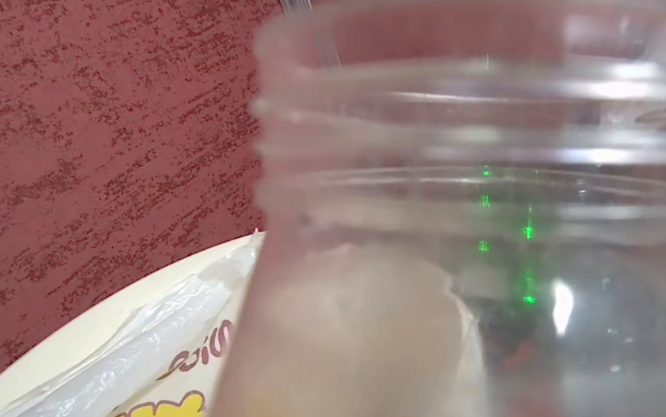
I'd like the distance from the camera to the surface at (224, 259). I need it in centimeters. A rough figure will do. It's 37 cm away.
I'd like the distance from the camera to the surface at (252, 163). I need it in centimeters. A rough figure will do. It's 80 cm away.
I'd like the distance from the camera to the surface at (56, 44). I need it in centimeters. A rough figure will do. It's 60 cm away.
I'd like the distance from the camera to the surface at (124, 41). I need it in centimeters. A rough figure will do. It's 66 cm away.
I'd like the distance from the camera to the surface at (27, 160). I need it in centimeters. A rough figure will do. It's 57 cm away.
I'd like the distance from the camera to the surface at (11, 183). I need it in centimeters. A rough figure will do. It's 56 cm away.
